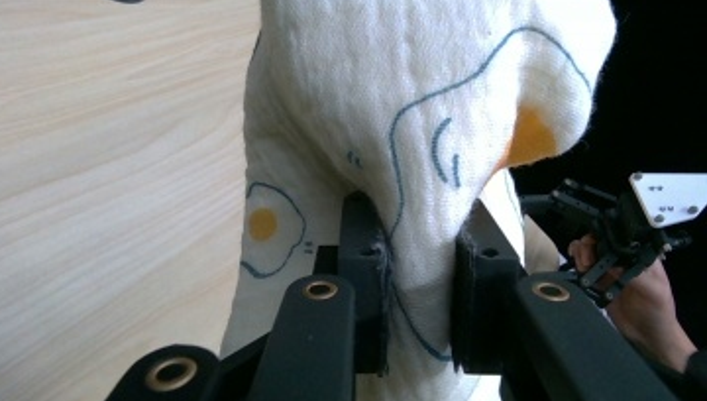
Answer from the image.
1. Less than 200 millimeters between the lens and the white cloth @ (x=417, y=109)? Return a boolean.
True
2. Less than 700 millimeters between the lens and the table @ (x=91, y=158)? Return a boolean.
True
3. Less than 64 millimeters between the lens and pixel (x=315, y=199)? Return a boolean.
False
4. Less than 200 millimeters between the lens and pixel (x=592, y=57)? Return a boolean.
True
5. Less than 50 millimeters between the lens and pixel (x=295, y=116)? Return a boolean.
False
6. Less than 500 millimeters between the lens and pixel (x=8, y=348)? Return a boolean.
True
